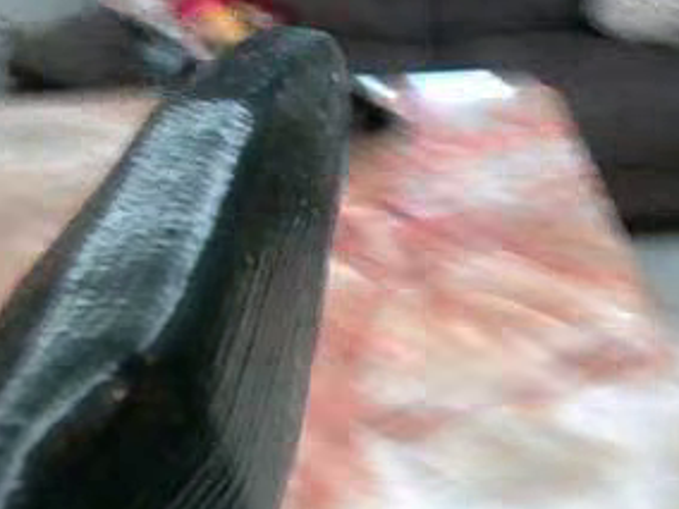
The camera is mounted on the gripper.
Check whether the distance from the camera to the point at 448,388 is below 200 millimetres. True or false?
False.
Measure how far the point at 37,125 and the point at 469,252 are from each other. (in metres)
0.500 metres.
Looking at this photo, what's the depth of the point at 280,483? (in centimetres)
8.0 centimetres.
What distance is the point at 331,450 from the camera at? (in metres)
0.387 metres.
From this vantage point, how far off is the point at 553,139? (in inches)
28.0 inches.
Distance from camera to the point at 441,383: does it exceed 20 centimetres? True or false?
True.
